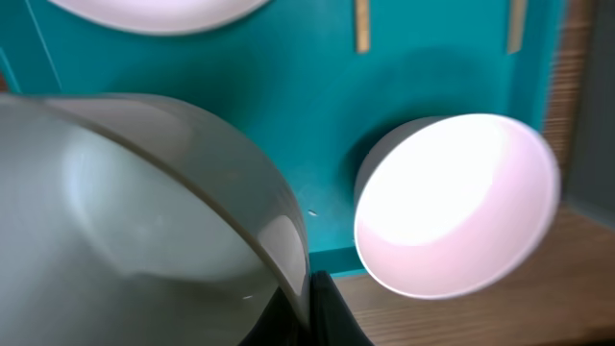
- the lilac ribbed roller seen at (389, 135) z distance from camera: No lilac ribbed roller in view
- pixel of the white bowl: (144, 211)
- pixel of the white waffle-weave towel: Not in view
